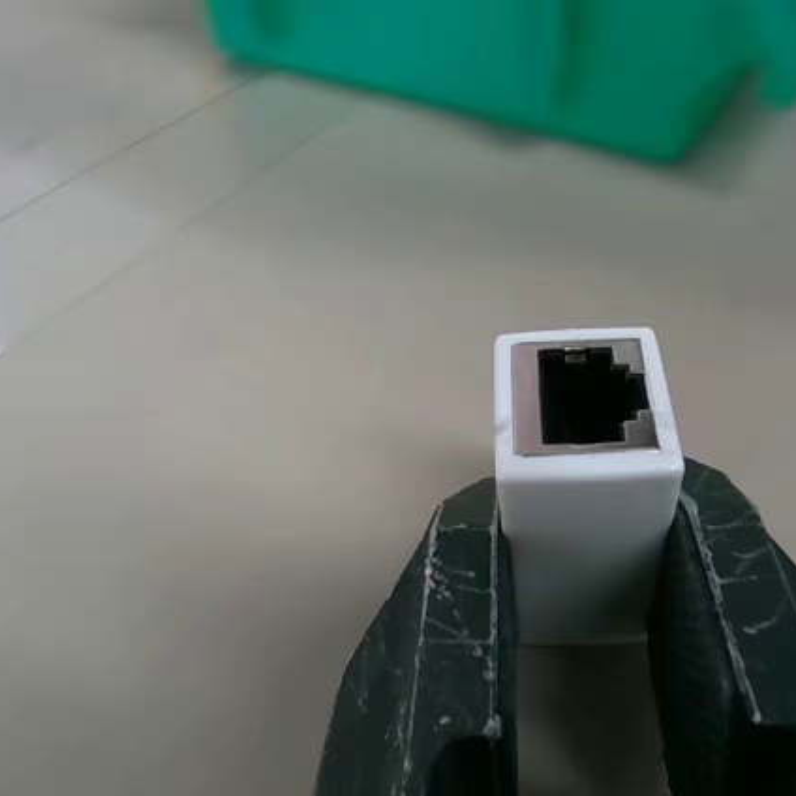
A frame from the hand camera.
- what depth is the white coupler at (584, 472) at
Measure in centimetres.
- 7.2 centimetres
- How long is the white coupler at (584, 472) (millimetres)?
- 37 millimetres
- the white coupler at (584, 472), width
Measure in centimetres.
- 1.8 centimetres
